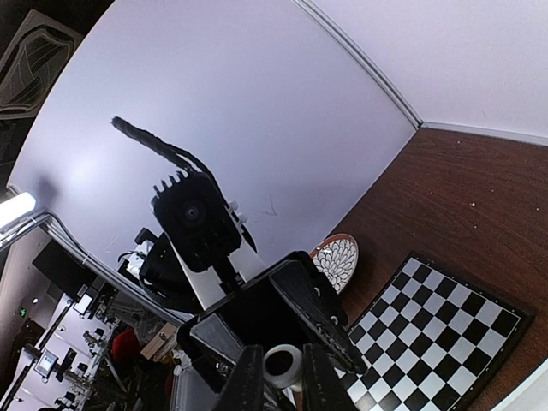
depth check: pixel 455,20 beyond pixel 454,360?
yes
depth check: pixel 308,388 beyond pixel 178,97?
no
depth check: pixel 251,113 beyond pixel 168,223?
yes
